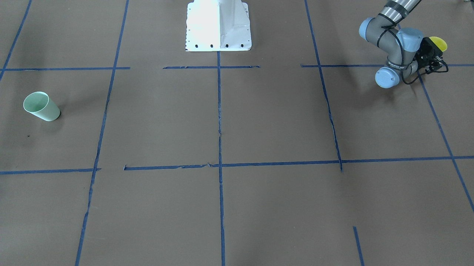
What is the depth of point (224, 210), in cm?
77.8
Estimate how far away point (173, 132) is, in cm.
87.7
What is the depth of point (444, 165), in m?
0.87
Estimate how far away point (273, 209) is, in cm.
78.3
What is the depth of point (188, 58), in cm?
101.1
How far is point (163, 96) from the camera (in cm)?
93.1
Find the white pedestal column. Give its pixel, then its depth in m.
(213, 26), 1.001 m
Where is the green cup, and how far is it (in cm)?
(39, 103), 85.2 cm
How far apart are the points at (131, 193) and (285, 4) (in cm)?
101.0
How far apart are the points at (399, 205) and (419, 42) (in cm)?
51.4
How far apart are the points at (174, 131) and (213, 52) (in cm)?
37.3
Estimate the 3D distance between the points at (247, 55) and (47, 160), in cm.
78.6
